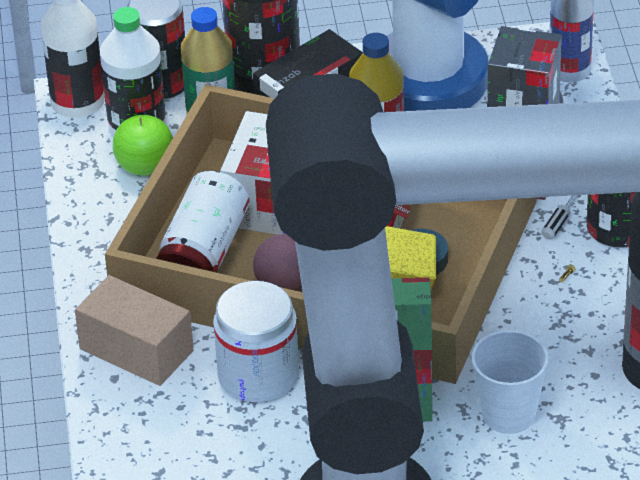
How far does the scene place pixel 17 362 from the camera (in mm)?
4357

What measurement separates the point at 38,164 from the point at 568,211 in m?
1.622

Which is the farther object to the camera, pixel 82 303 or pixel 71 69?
pixel 71 69

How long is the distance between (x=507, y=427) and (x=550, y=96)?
401 mm

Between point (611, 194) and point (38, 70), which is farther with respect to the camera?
point (38, 70)

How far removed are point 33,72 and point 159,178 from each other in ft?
5.310

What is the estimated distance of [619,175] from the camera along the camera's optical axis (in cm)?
261.0

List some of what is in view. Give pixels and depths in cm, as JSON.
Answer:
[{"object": "screwdriver", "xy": [556, 220], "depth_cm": 322.6}, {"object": "jar", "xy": [205, 222], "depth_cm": 313.3}]

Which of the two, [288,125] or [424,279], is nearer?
[288,125]

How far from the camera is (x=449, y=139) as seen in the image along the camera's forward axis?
2.578m

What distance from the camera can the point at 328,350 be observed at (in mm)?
2718

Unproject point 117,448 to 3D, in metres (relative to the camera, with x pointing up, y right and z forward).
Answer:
(-0.219, -0.212, 3.017)

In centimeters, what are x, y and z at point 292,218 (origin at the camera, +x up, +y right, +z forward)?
(1.9, -2.4, 256.3)

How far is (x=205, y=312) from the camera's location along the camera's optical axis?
10.274 ft

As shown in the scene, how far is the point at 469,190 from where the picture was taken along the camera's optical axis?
2595 millimetres

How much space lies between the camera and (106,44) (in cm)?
330.2

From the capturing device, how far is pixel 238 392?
10.001 ft

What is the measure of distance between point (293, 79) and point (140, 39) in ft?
0.601
